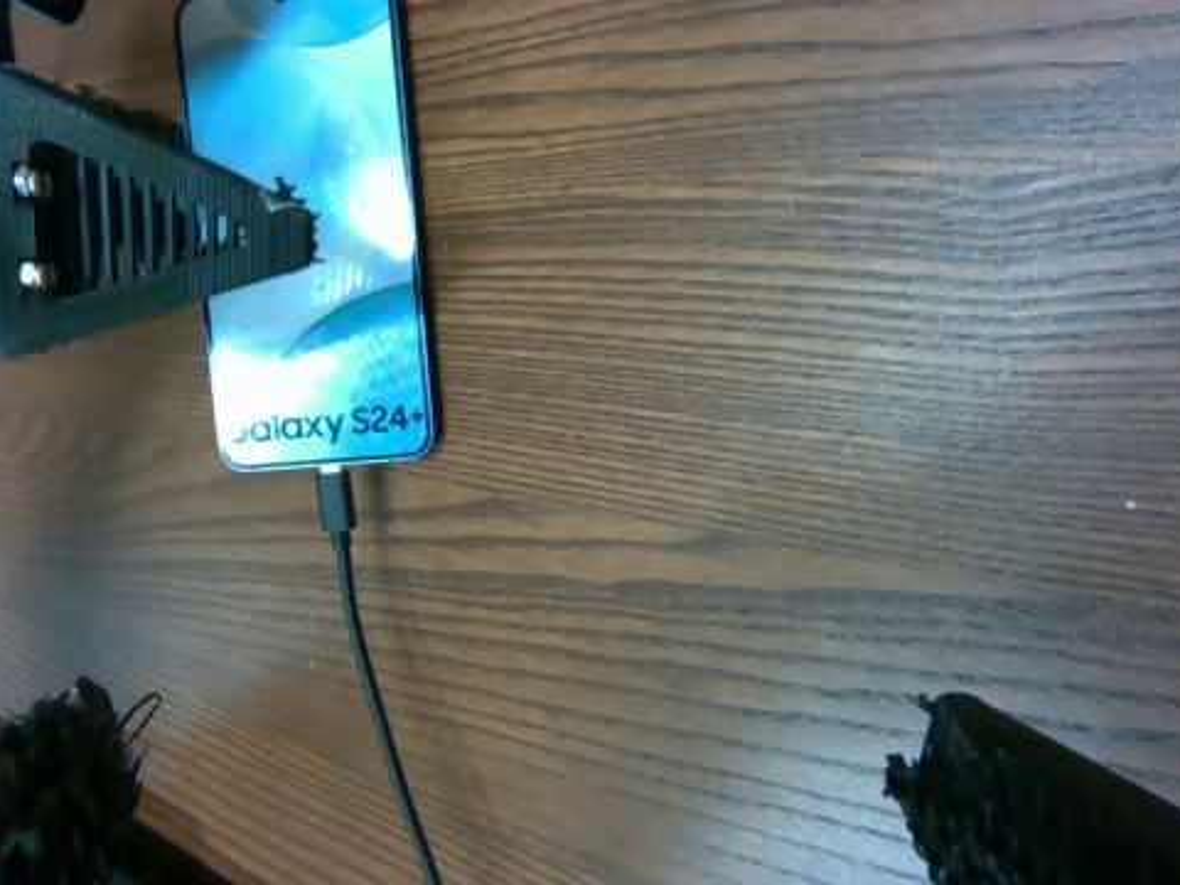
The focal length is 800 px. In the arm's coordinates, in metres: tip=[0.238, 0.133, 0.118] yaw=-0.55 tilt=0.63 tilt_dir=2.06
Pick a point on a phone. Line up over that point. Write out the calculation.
Phone: pixel (291, 65)
Where the gripper would land: (811, 524)
Gap right in the image ~ -0.176 m
Gap up in the image ~ 0.138 m
Image right, in the arm's axes = (cos(yaw), sin(yaw)) = (cos(-0.55), sin(-0.55)) = (0.853, -0.523)
Image up, in the arm's axes = (-sin(yaw), cos(yaw)) = (0.523, 0.853)
Move = gap right * image right + gap up * image up = -0.176 * (0.853, -0.523) + 0.138 * (0.523, 0.853) = (-0.078, 0.210) m
Target = tip + move = (0.238, 0.133) + (-0.078, 0.210) = (0.160, 0.343) m
Length of the move = sqrt((-0.078)**2 + 0.210**2) = 0.224 m
Lined up before moving (within 0.02 m)? 0.224 >= 0.02, so no
